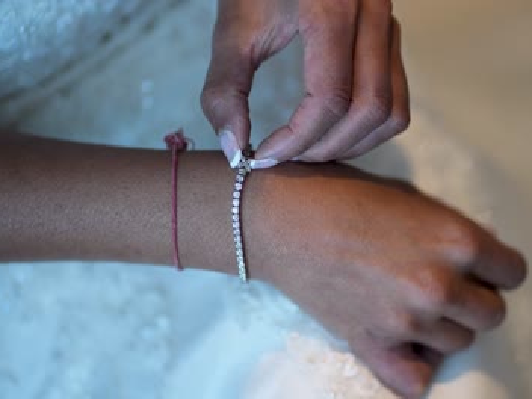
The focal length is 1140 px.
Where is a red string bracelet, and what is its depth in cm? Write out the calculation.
Pixel: (176, 150)
Endpoints: (176, 132), (177, 268)
Apparent size = √((177 - 176)² + (268 - 132)²) = 136 px
Real size ≈ 6.1 cm
Distance from the camera = focal length × real size / apparent size = 1140 × 6.1 / 136 = 51.1 cm
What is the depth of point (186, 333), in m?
0.532
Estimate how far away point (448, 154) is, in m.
0.570
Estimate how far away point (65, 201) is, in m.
0.504
